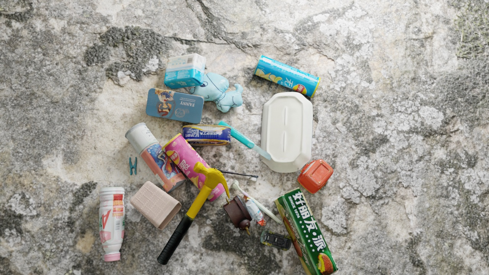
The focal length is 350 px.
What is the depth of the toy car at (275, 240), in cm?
101.0
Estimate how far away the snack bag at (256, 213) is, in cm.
101.7
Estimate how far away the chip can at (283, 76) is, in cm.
114.8
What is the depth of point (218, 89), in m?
1.09
